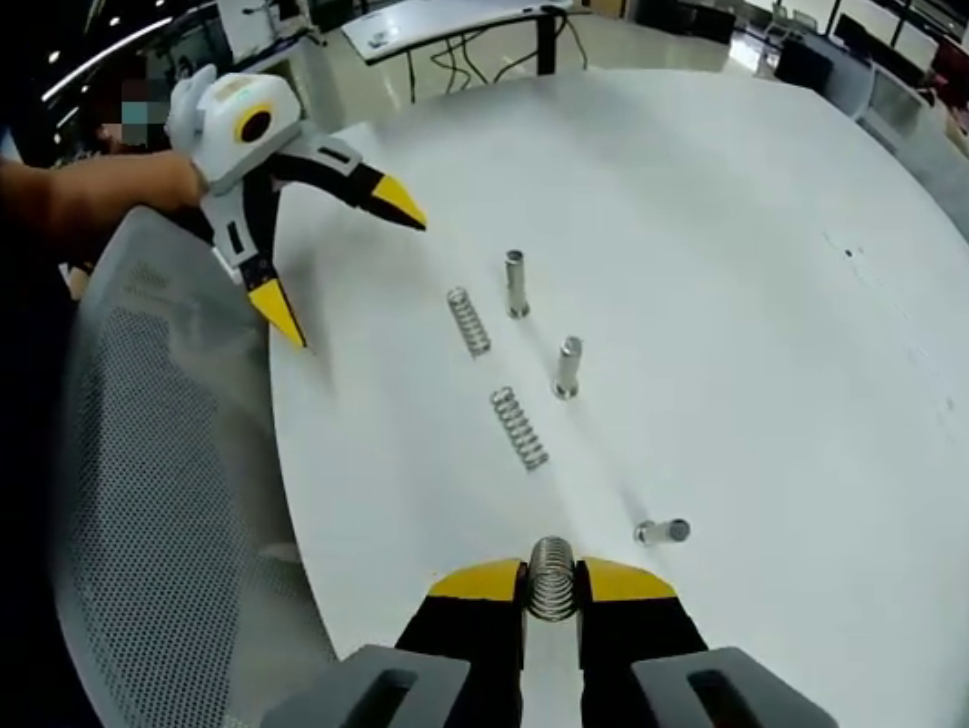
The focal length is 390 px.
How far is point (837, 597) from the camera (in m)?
0.18
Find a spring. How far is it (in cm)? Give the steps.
Location: (509, 414)
Opposite edges: (496, 390), (538, 465)
Size in the image = √((538 − 496)² + (465 − 390)²) = 86 px
True size ≈ 5.3 cm
Depth = focal length × true size / size in the image = 390 × 5.3 / 86 = 24.0 cm
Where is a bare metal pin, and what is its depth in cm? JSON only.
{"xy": [651, 532], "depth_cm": 19.2}
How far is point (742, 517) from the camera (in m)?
0.21
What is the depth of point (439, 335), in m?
0.27
